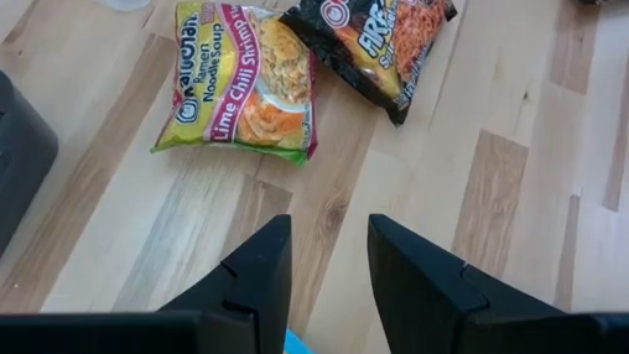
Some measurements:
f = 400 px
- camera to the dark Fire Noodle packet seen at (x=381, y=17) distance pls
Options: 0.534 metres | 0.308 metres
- 0.308 metres
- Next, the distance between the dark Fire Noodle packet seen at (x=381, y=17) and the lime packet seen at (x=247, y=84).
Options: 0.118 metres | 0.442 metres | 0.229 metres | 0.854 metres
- 0.118 metres
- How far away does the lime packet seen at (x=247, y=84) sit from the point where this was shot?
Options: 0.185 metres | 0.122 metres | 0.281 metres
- 0.281 metres
